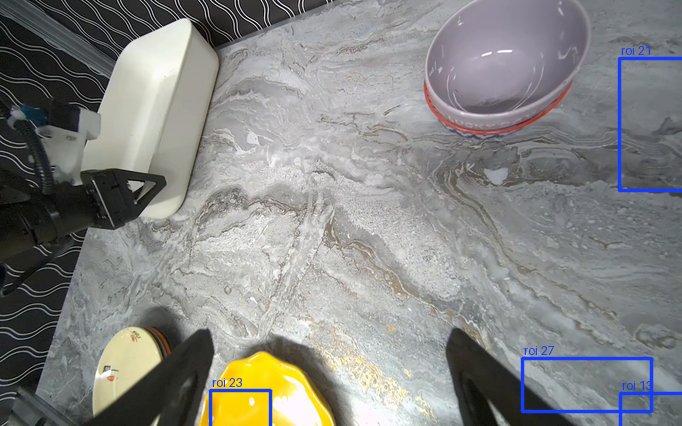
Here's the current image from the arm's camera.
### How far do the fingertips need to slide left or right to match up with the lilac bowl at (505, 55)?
Right 0.181 meters.

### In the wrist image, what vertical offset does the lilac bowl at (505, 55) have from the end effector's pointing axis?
Up 0.107 meters.

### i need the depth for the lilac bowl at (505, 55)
0.239 meters.

